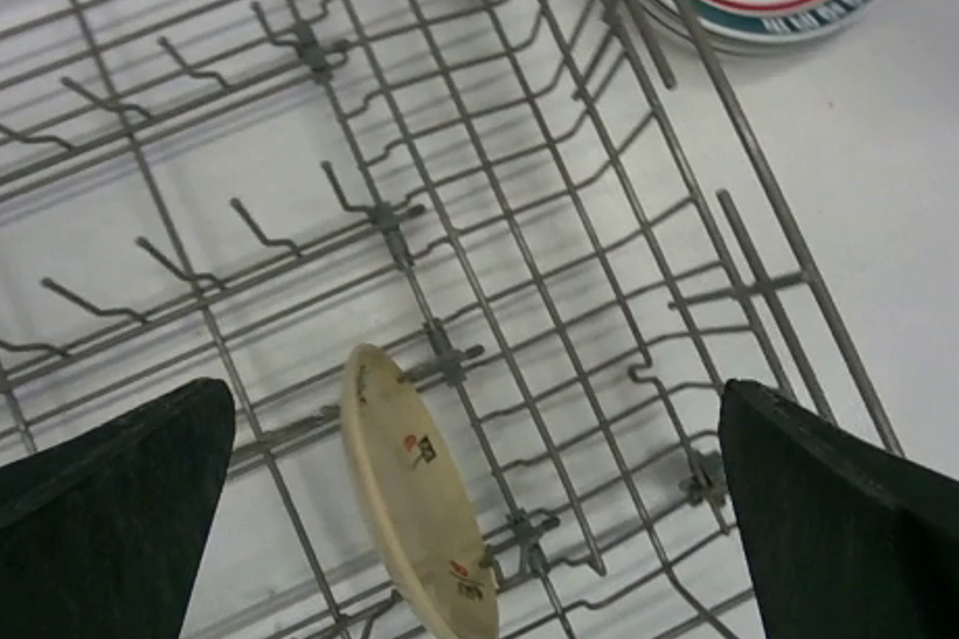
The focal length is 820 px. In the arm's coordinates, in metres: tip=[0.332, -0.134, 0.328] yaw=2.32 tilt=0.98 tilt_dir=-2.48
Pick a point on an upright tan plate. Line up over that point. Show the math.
Upright tan plate: pixel (421, 504)
Going straight down, the gripper lands at: (427, 384)
Offset right in the picture ≈ -0.004 m
Offset up in the picture ≈ -0.060 m
Picture right, in the arm's axes = (cos(yaw), sin(yaw)) = (cos(2.32), sin(2.32)) = (-0.681, 0.732)
Picture up, in the arm's axes = (-sin(yaw), cos(yaw)) = (-0.732, -0.681)
Move = offset right × picture right + offset up × picture up = -0.004 × (-0.681, 0.732) + (-0.060) × (-0.732, -0.681) = (0.047, 0.038) m
Goal = tip + move = (0.332, -0.134) + (0.047, 0.038) = (0.379, -0.096) m
Length of the move = √(0.047² + 0.038²) = 0.060 m
Already lined up (within 0.02 m)? 0.060 ≥ 0.02, so no
